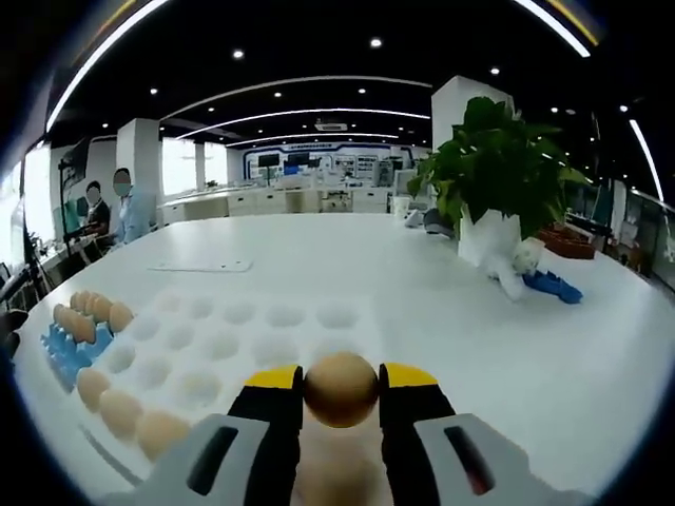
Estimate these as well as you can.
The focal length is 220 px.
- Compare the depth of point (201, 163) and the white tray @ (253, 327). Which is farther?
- Point (201, 163) is the farther one.
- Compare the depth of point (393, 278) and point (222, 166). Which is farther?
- Point (222, 166) is the farther one.
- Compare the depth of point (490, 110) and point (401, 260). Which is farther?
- Point (401, 260) is the farther one.
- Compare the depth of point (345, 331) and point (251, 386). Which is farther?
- Point (345, 331) is the farther one.
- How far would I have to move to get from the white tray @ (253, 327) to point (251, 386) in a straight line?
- About 137 mm, straight-line.
